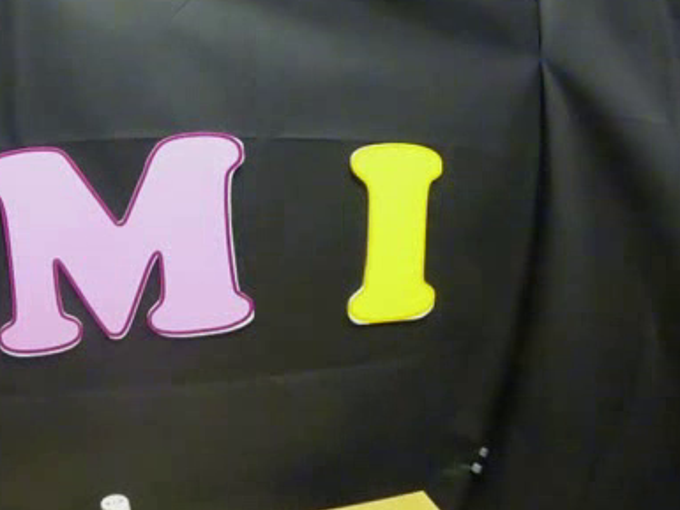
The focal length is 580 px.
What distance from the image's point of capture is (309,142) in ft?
2.658

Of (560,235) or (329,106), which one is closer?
(329,106)

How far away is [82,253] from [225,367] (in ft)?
0.912

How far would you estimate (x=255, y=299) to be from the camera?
0.808 metres

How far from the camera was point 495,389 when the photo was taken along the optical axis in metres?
1.024

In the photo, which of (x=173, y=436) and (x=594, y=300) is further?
(x=594, y=300)

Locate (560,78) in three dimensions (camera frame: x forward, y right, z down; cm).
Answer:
(94.4, 42.1, -35.7)

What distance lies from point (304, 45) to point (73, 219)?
435 millimetres

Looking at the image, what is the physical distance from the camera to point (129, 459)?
767 millimetres

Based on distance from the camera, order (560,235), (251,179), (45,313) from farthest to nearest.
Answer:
(560,235) → (251,179) → (45,313)

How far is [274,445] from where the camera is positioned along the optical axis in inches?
33.77

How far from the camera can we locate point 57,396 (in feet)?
2.334

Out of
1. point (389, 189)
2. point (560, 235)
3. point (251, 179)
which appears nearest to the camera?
point (251, 179)

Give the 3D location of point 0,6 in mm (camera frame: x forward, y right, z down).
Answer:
(615, -409, -405)

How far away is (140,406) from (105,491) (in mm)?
178

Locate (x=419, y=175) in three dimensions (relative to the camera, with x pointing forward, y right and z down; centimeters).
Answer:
(89.0, 12.8, -13.9)

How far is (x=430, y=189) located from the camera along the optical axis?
0.900m

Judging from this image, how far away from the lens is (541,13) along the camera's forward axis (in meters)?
0.947

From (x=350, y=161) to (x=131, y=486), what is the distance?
649mm

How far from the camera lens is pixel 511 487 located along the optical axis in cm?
99.7

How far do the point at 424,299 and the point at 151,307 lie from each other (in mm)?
430

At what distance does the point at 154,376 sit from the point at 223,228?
0.258 metres

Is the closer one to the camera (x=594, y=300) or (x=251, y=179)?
(x=251, y=179)
